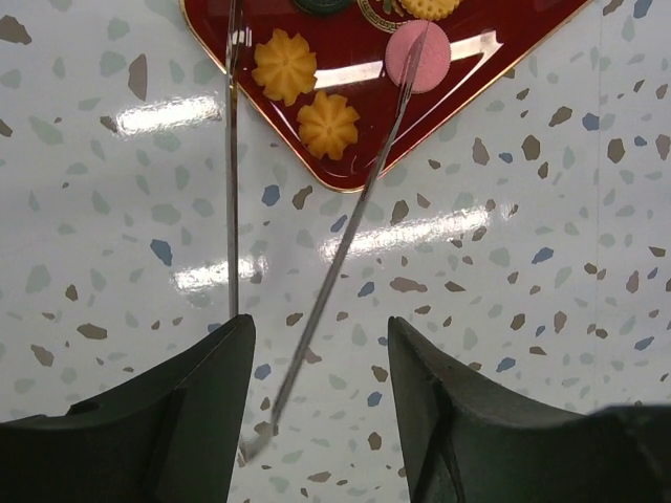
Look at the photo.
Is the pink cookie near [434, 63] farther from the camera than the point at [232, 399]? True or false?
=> True
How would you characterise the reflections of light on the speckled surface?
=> Bright, elongated white glare patches.
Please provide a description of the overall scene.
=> The camera looks down on a pale, speckled surface with a glossy red tray at the top of the view. The tray holds yellow, pink and dark items resembling biscuits, and two long, thin metallic utensils extend towards it. Two dark gripper fingers are visible at the bottom.
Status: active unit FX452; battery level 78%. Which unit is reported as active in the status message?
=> FX452
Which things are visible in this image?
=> A red tray holding several small biscuit-like items, two long slender metallic utensils, a speckled surface and dark gripper fingers are visible.
